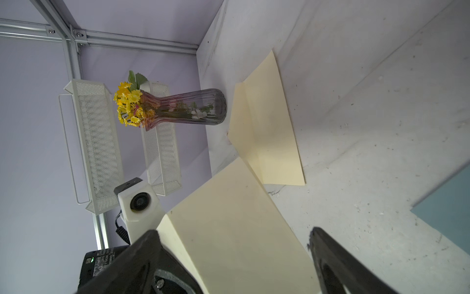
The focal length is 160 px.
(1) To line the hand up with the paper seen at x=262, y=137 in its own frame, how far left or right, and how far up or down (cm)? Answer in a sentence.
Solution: It's 6.1 centimetres to the right and 5.7 centimetres down in the gripper's frame.
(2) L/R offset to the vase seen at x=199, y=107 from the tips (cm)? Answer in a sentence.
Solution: To be in line with the vase seen at x=199, y=107, the fingertips should slide 9.4 centimetres to the left.
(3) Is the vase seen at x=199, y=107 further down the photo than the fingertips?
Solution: No.
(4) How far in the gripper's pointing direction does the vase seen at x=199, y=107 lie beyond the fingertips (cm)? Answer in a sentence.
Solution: Projected onto the approach axis, the distance from the fingertips to the vase seen at x=199, y=107 comes to 39.0 centimetres.
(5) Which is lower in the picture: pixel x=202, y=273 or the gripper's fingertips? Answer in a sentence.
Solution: In the picture, pixel x=202, y=273 appears lower than the gripper's fingertips.
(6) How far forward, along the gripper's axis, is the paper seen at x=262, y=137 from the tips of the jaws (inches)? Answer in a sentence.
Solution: Along the tool axis, the paper seen at x=262, y=137 sits beyond the tool tip by 10.1 inches.
